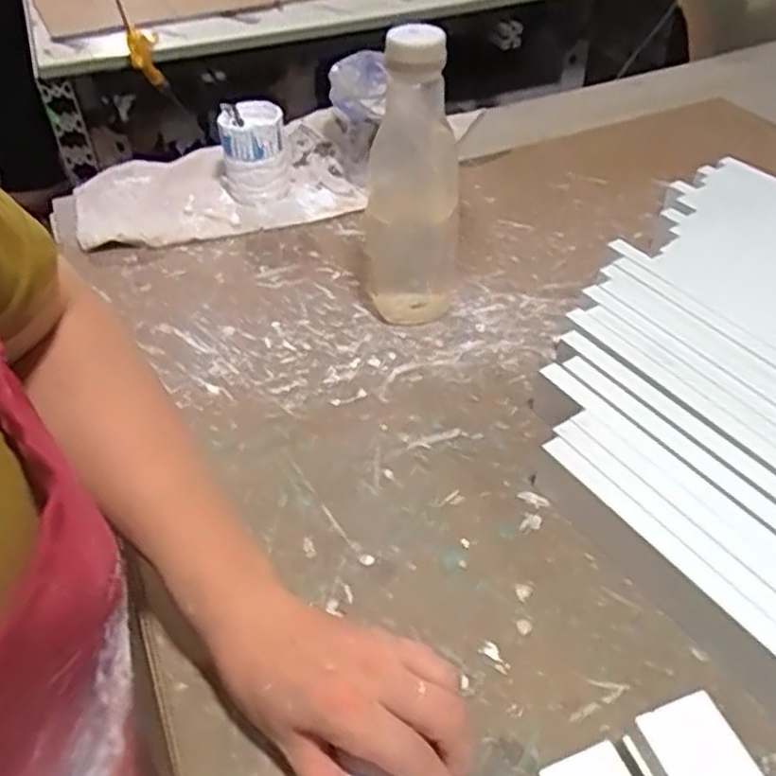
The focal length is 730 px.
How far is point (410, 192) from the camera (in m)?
0.55
